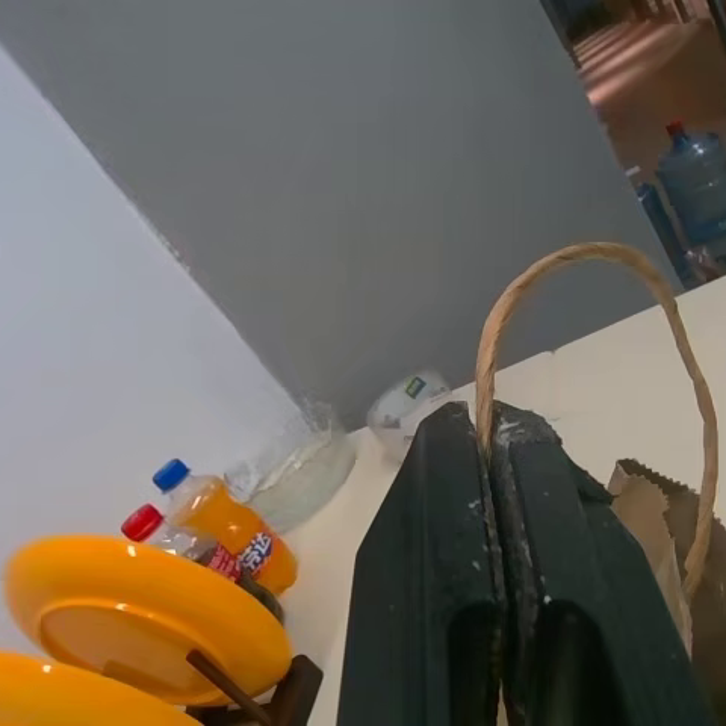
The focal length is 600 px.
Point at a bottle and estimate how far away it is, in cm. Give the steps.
Location: (204, 507)
Opposite edges: (156, 473), (295, 569)
Apparent span = sqrt((295 - 156)^2 + (569 - 473)^2) = 169 px
Physical span: about 15.6 cm
Distance = focal length * physical span / apparent span = 600 * 15.6 / 169 = 55.4 cm
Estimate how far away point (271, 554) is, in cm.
53.8
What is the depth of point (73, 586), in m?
0.34
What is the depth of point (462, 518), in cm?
6.6
